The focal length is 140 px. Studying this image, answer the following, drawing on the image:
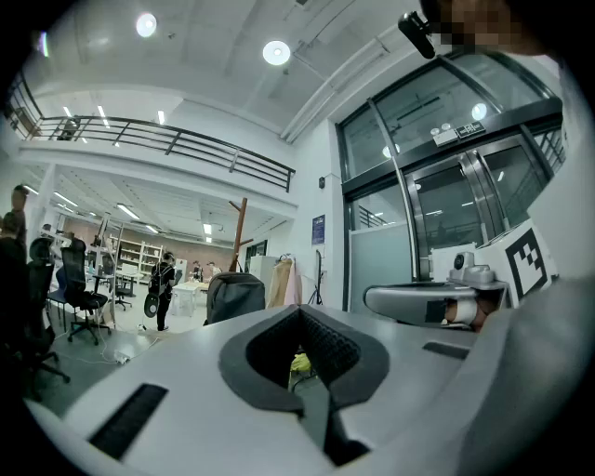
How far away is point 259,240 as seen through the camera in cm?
477.9

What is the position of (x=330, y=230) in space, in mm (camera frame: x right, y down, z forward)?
(479, -111, 2013)

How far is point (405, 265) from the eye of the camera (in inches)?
53.89

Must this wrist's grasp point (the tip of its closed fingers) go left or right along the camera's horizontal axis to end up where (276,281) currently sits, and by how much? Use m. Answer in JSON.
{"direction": "left", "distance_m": 0.299}

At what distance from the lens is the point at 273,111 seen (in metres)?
2.762

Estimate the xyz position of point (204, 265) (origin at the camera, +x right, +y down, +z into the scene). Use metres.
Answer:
(-3.492, 1.050, 4.684)

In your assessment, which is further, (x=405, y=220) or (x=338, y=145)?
(x=338, y=145)

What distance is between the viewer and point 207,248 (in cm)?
489.3

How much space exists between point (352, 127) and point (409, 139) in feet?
4.881

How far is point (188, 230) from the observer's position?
4219 millimetres

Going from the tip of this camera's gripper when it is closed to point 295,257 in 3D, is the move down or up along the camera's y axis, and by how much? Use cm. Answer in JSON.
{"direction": "down", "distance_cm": 22.3}

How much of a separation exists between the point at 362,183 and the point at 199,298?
5471 mm

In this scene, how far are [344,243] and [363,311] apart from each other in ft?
3.370

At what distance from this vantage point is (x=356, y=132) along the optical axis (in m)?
2.349

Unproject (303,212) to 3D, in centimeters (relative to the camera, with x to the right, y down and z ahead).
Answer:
(11.4, -48.9, 268.1)

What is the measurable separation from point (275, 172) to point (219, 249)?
3824mm

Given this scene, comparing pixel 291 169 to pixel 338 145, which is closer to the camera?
pixel 338 145

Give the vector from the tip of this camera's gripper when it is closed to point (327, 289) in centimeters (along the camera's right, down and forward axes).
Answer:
(40.2, 65.8, 171.8)

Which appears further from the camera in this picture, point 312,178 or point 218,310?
point 312,178

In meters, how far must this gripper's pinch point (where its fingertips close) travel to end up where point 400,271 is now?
1.799

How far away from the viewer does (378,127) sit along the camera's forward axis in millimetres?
1898

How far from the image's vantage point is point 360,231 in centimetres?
199.8

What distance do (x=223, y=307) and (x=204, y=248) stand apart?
5.367m

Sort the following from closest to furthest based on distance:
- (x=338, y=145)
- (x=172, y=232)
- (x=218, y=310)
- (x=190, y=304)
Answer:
1. (x=218, y=310)
2. (x=338, y=145)
3. (x=190, y=304)
4. (x=172, y=232)

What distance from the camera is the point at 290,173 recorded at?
10.845 ft

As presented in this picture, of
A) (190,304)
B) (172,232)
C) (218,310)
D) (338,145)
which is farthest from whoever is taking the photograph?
(172,232)

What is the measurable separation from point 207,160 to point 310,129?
2499mm
